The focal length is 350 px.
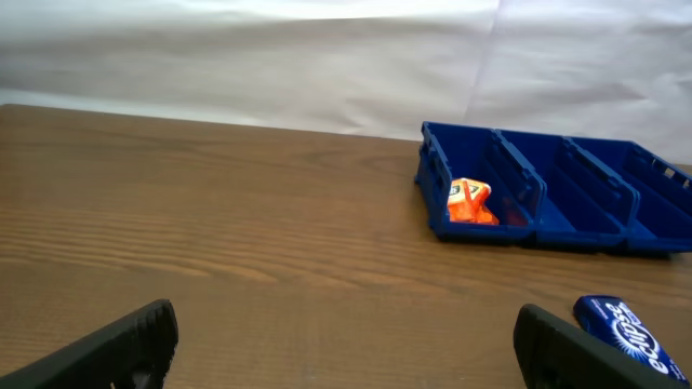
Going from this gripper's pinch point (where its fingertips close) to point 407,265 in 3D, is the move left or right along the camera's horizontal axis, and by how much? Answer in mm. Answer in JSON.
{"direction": "right", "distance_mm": 69}

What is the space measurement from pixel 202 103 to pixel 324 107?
20.8cm

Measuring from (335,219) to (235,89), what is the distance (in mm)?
315

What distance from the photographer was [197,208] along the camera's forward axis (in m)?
0.402

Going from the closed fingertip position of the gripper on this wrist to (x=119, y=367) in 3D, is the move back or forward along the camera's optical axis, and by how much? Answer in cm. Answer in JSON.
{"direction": "back", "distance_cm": 1.7}

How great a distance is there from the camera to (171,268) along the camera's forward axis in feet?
1.054

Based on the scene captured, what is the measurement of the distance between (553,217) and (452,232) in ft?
0.556

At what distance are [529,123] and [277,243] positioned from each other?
480 millimetres

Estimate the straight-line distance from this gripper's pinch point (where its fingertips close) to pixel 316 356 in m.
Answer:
0.186

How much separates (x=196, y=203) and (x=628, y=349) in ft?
1.392

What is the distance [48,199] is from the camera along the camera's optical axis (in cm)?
39.0

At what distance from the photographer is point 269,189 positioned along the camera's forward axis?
446 millimetres

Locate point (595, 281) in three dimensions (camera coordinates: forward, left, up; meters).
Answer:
(0.355, -0.263, -0.088)

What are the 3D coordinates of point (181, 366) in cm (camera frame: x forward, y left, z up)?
(24.5, 11.1, -12.1)

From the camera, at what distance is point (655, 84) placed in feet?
1.807

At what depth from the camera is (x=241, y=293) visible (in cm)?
30.4

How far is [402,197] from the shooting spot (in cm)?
45.8

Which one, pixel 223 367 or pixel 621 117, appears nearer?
pixel 223 367

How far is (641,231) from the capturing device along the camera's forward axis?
0.428 meters

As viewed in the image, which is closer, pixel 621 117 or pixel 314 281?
pixel 314 281

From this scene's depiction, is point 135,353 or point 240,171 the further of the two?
point 240,171

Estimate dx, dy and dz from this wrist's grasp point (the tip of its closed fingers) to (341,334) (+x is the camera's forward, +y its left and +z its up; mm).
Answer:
(182, -2, -75)

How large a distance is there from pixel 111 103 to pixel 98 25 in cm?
12.4

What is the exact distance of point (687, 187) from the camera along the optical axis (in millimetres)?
392

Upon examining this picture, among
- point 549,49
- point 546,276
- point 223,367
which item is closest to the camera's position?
point 223,367

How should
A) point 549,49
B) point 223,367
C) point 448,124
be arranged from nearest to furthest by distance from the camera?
point 223,367 → point 448,124 → point 549,49

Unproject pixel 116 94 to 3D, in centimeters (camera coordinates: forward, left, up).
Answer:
(59.2, 37.8, 17.2)
